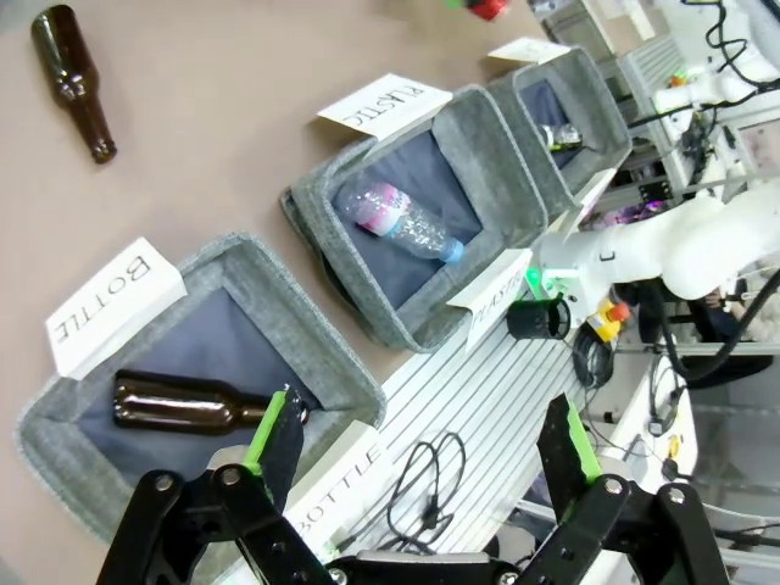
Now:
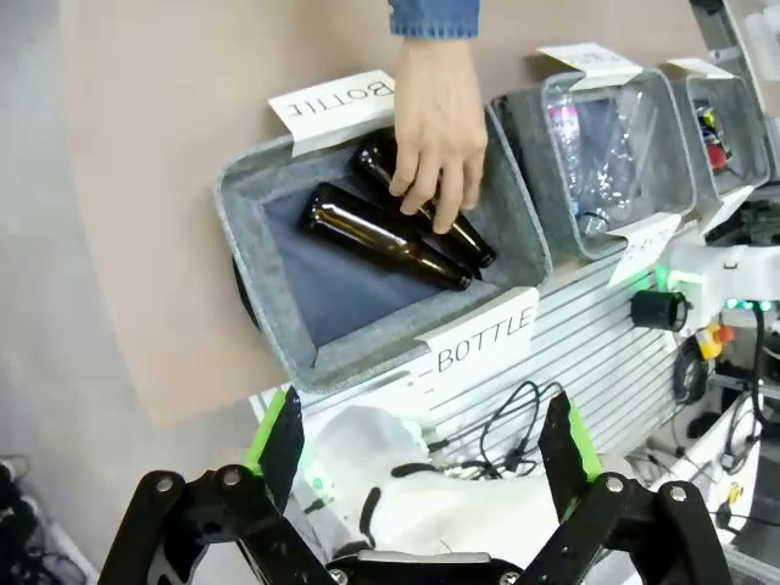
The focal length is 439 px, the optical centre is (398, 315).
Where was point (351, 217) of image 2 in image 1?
[156, 401]
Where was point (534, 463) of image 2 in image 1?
[451, 516]
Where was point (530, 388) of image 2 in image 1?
[424, 447]
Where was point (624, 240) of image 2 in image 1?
[467, 312]
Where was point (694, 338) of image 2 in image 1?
[586, 324]
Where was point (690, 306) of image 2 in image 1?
[572, 299]
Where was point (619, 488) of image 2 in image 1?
on the gripper
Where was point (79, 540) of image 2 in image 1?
out of view
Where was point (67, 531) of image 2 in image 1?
out of view
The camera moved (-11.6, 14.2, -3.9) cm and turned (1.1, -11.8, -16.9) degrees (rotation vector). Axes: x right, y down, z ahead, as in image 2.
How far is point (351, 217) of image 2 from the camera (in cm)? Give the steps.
In image 1: (156, 401)
Lens distortion: too large to triangulate
Depth by eye ≈ 46.8 cm
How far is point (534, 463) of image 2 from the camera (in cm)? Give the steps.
In image 1: (451, 516)
Lens distortion: too large to triangulate
Depth by eye ≈ 75.8 cm
